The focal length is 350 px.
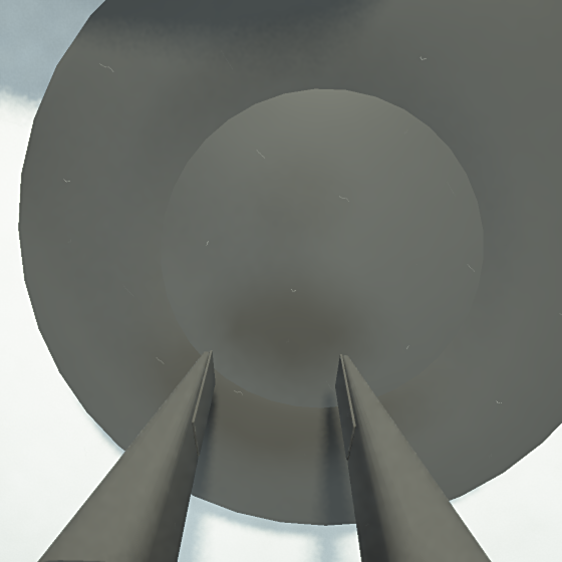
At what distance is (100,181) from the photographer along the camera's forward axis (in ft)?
0.395

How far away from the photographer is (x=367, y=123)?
0.392 ft

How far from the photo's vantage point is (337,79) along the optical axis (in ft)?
0.381

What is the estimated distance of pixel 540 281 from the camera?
0.400ft

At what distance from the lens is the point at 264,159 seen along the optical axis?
124mm

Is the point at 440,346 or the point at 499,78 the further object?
the point at 440,346

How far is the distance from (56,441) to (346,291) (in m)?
0.144

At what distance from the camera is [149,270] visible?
0.133 meters

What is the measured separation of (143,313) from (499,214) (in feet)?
0.437

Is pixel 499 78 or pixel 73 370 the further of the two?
pixel 73 370

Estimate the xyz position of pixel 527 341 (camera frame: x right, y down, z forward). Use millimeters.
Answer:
(88, 22, 126)

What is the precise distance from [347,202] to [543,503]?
0.156 metres

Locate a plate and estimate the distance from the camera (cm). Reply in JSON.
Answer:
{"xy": [306, 232], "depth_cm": 12.8}

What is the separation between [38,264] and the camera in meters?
0.123

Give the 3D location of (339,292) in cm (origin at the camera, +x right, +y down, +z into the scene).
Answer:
(2.2, 0.4, 13.3)

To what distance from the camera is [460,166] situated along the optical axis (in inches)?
4.77
